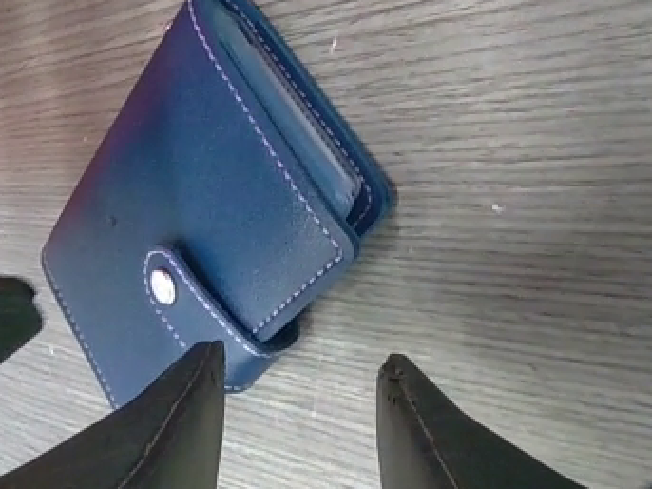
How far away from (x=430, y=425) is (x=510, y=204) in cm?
5.8

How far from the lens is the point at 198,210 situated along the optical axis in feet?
0.580

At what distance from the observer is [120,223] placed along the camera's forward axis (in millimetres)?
198

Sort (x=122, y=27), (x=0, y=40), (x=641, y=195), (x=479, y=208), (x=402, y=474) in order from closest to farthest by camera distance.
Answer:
(x=402, y=474)
(x=641, y=195)
(x=479, y=208)
(x=122, y=27)
(x=0, y=40)

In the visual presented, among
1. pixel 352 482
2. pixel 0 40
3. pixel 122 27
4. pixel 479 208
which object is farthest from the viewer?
pixel 0 40

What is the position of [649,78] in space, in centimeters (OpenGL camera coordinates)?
(5.3, 2.7, -12.5)

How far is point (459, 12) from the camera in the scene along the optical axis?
146mm

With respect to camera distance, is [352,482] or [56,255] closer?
[352,482]

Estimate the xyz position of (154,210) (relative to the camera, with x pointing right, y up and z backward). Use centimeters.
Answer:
(-4.3, 0.9, -18.8)

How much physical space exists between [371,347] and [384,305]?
0.011 m

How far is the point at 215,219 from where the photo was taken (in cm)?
17.4

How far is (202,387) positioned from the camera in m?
0.122

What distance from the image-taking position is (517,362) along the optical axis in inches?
5.83

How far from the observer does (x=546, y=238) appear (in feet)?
0.461

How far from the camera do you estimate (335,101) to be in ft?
0.553

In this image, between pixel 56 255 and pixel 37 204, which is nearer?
pixel 56 255

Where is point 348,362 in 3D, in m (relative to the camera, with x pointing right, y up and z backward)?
(0.005, -0.028, -0.178)

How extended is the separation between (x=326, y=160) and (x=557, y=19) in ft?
0.176

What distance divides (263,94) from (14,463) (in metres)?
0.229

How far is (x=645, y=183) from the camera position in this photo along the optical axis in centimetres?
12.8

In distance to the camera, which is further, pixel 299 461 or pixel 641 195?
pixel 299 461

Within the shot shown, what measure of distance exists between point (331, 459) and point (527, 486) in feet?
0.365

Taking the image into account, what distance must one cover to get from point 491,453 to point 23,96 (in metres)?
0.223
